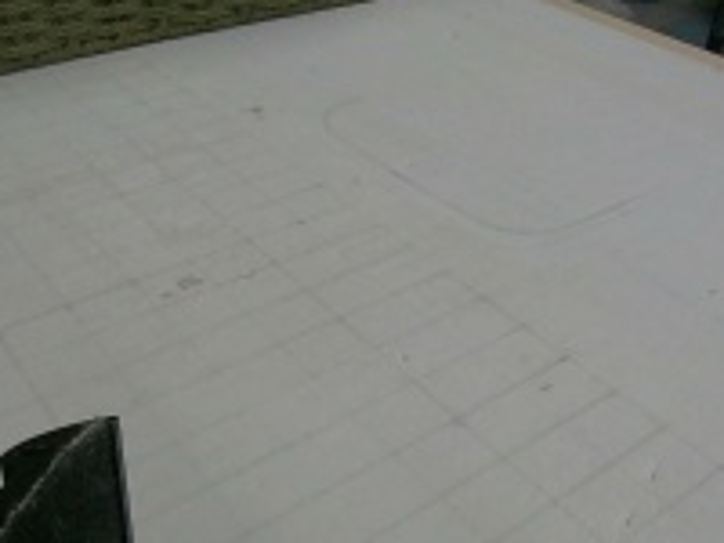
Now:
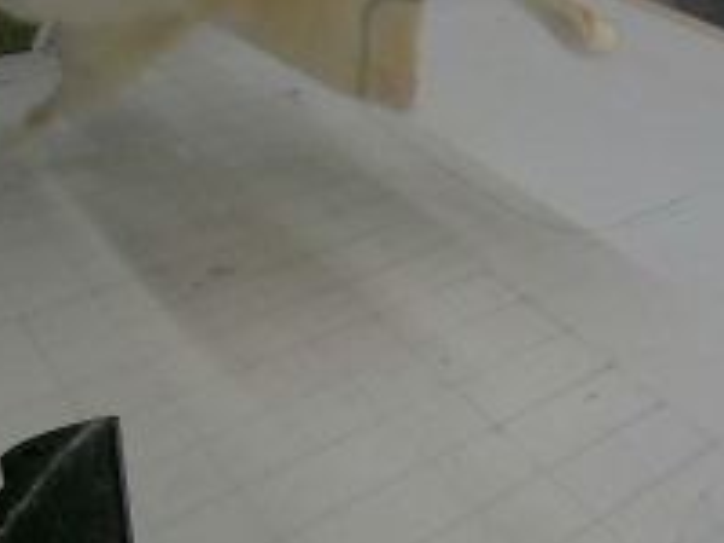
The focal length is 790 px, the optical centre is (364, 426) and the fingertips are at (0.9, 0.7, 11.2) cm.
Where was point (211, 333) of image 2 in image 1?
[180, 340]
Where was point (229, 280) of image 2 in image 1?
[198, 290]
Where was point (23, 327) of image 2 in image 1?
out of view
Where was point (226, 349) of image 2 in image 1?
[195, 355]
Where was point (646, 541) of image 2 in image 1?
[600, 519]
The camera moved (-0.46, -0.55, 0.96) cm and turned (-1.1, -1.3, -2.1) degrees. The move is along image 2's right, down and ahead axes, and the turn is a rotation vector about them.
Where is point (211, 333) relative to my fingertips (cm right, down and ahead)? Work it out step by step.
In image 1: (180, 340)
Lens distortion: small
Corrected for the turn = (180, 340) rotated by (1.1, 1.3, 2.1) degrees = (202, 319)
Parallax in y = 319 - 333 = -14 px
Pixels from centre = 319 - 426 = -107 px
Depth = (focal length * move down - pixels from centre * move ahead) / parallax = (790 * (-0.55) - (-107) * 0.96) / (-14) = (-434.5 - (-102.72)) / (-14) = -331.78 / (-14) = 23.7 cm
Right of the camera = (x - centre x) * depth / focal length = (211 - 364) * 23.7 / 790 = -4.6 cm
Down from the camera = (y - centre y) * depth / focal length = (333 - 426) * 23.7 / 790 = -2.8 cm
Offset = (right, down, depth) - fingertips = (-4.6, -2.8, 23.7) - (0.9, 0.7, 11.2) = (-5.5, -3.5, 12.5) cm
Would the fingertips close on that exact spot? no
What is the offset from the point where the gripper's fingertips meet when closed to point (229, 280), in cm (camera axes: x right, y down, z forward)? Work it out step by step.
In image 1: (198, 290)
Lens distortion: small
Corrected for the turn = (198, 290) rotated by (1.1, 1.3, 2.1) degrees = (221, 269)
Parallax in y = 269 - 280 = -11 px
Pixels from centre = 269 - 426 = -157 px
Depth = (focal length * move down - pixels from centre * move ahead) / parallax = (790 * (-0.55) - (-157) * 0.96) / (-11) = (-434.5 - (-150.72)) / (-11) = -283.78 / (-11) = 25.8 cm
Right of the camera = (x - centre x) * depth / focal length = (229 - 364) * 25.8 / 790 = -4.4 cm
Down from the camera = (y - centre y) * depth / focal length = (280 - 426) * 25.8 / 790 = -4.8 cm
Offset = (right, down, depth) - fingertips = (-4.4, -4.8, 25.8) - (0.9, 0.7, 11.2) = (-5.3, -5.5, 14.6) cm
Would the fingertips close on that exact spot? no
